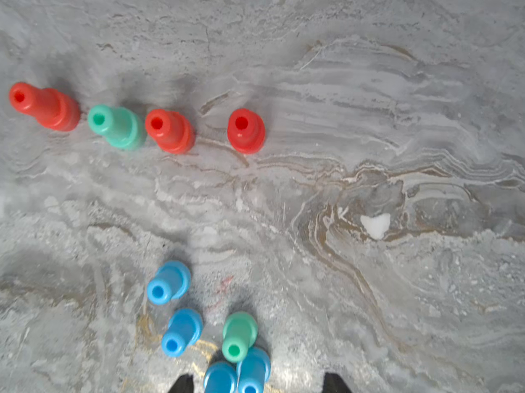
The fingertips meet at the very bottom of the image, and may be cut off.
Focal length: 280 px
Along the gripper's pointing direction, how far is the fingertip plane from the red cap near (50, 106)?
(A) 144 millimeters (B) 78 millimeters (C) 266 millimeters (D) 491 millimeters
A
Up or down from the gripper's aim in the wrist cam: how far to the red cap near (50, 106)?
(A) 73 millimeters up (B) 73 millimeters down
A
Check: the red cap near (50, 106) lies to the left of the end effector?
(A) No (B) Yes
B
